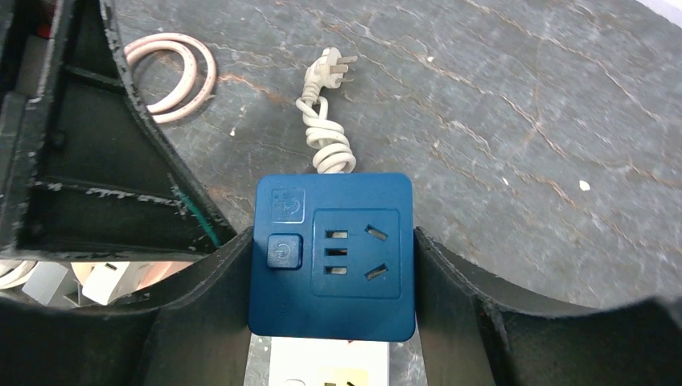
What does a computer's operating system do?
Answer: It manages the computer's hardware and lets other programs run on it.
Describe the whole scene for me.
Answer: A blue power socket block sits between two dark gripper fingers above a grey, marble-like surface with brownish veins. Behind it lies a coiled white cable with a plug, and a loop of pale cable is at the upper left. A worn black object fills much of the left side, with some white items partly visible below it.
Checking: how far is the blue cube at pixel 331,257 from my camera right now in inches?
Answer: 4.8
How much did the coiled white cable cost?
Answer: I can't tell its price from a photo.
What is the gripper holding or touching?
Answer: A blue cube-shaped power socket.
